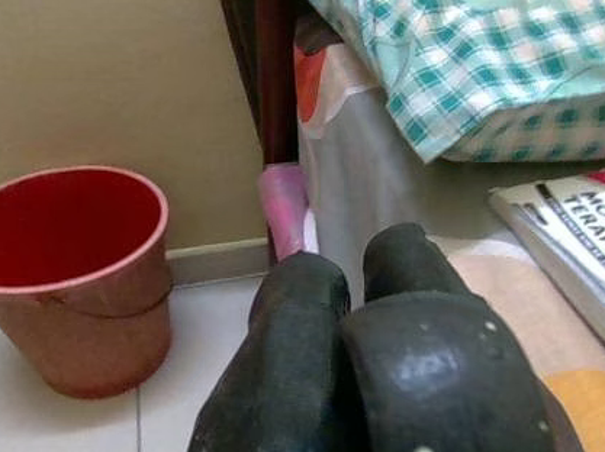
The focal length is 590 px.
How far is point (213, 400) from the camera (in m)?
0.08
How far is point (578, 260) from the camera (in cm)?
35.4
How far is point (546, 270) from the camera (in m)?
0.36
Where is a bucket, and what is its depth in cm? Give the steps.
Pixel: (99, 323)
Endpoints: (7, 184), (166, 352)
Size in the image = sqrt((166 - 7)^2 + (352 - 184)^2) = 231 px
Real size ≈ 35.1 cm
Depth = focal length * real size / size in the image = 590 * 35.1 / 231 = 89.6 cm
